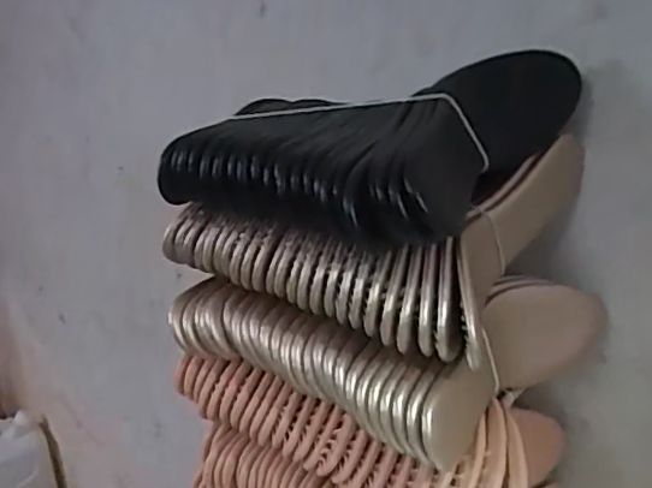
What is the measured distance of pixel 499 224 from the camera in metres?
0.467

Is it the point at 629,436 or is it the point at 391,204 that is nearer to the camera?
the point at 391,204

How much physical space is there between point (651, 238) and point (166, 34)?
25.88 inches

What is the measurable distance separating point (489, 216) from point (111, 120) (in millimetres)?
886

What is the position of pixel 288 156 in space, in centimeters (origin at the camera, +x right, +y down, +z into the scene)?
(-2.4, -5.6, 43.4)

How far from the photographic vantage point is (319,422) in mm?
480

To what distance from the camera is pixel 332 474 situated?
463mm

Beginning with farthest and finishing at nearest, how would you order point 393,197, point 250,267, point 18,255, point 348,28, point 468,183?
1. point 18,255
2. point 348,28
3. point 250,267
4. point 468,183
5. point 393,197

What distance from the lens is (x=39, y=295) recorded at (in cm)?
156.6

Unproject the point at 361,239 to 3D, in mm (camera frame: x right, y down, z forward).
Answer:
(21, -3, 400)

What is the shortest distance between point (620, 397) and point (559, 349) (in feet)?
0.269

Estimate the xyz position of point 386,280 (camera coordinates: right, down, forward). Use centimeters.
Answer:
(3.7, 2.2, 40.6)

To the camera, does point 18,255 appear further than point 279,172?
Yes

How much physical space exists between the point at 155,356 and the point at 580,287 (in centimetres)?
98.3

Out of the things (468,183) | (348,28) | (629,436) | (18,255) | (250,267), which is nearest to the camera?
(468,183)

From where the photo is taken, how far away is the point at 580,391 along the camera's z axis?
1.856ft

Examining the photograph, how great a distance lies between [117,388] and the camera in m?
1.428

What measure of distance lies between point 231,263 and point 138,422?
1071 mm

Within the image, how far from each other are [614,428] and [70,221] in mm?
1170

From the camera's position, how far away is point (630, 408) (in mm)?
535

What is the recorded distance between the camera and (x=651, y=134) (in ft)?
1.527

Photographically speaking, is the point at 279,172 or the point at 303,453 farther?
the point at 303,453

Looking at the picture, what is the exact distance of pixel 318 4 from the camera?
72.5cm
